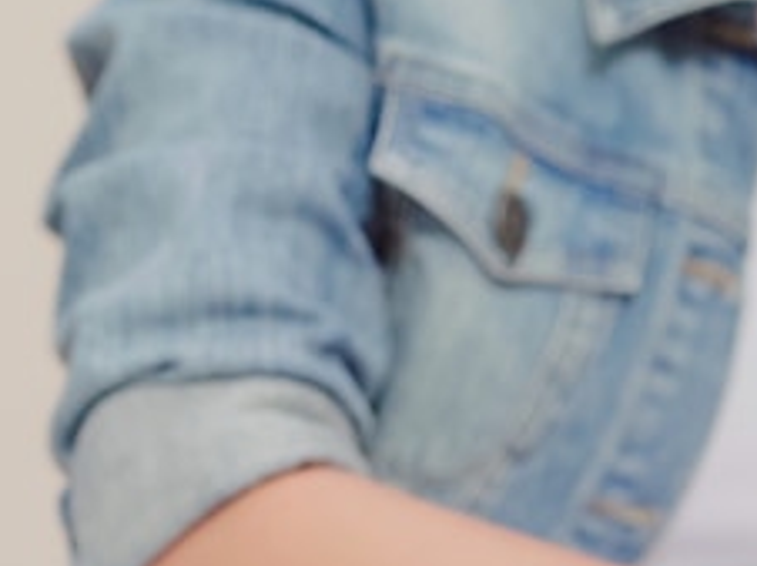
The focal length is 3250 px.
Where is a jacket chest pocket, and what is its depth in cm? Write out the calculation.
Position in the image: (497, 283)
Endpoints: (477, 507), (514, 108)
Size in the image = √((514 − 477)² + (507 − 108)²) = 401 px
True size ≈ 14.3 cm
Depth = focal length × true size ÷ size in the image = 3250 × 14.3 ÷ 401 = 115.9 cm
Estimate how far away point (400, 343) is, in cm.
117.7
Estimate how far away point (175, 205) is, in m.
1.063
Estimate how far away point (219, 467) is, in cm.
100.0
